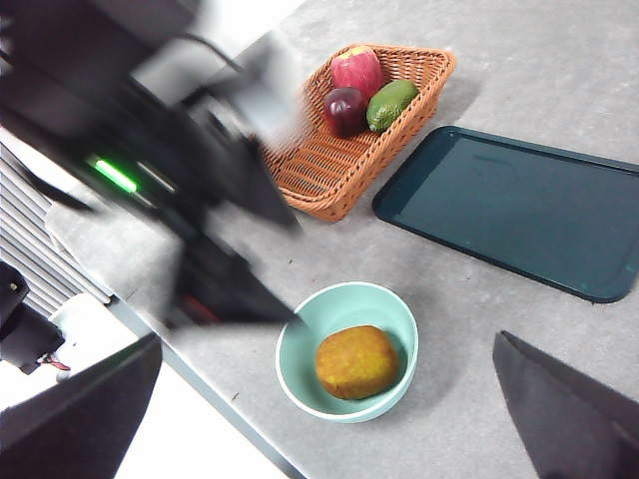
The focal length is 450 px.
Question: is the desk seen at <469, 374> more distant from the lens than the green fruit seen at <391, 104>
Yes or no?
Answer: No.

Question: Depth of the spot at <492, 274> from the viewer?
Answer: 42.5 cm.

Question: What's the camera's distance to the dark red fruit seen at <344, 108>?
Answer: 56.7 cm.

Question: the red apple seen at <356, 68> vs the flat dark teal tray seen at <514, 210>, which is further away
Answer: The red apple.

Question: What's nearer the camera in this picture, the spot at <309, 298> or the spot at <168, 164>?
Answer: The spot at <168, 164>.

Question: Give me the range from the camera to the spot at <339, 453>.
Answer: 36.7 cm.

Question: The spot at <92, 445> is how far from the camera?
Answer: 9.3 cm.

